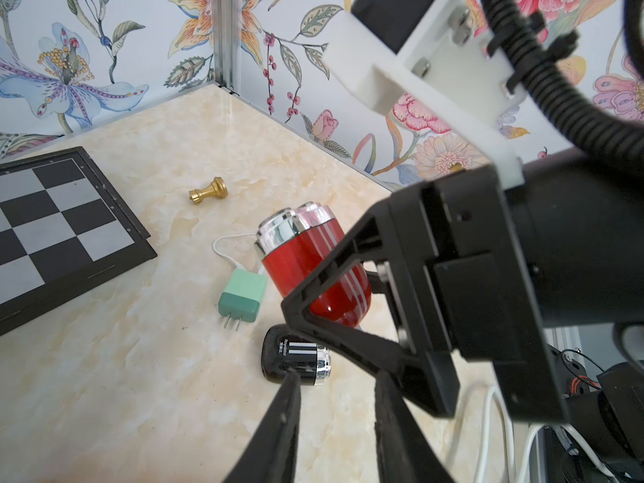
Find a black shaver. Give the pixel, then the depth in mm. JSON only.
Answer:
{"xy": [296, 359], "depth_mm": 274}

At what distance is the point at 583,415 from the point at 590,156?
1.255ft

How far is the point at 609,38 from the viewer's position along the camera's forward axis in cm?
32.2

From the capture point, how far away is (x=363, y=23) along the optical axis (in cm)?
9.3

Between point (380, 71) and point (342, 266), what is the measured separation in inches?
2.61

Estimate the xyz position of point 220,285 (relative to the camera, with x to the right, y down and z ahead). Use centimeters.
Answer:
(-12.0, 4.9, 33.4)

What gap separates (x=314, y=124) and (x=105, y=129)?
369mm

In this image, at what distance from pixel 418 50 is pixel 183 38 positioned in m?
0.596

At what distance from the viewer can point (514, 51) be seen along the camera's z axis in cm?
7.5

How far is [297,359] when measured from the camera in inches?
10.78

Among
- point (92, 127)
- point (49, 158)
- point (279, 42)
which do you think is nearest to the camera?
point (49, 158)

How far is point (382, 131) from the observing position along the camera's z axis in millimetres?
542

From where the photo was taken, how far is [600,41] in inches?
12.90

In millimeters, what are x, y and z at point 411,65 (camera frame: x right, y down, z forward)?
(30, -55, 87)

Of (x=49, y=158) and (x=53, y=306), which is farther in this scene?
(x=49, y=158)

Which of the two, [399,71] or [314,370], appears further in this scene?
[314,370]

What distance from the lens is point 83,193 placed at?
0.317m

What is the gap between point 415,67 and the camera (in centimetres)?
8.8
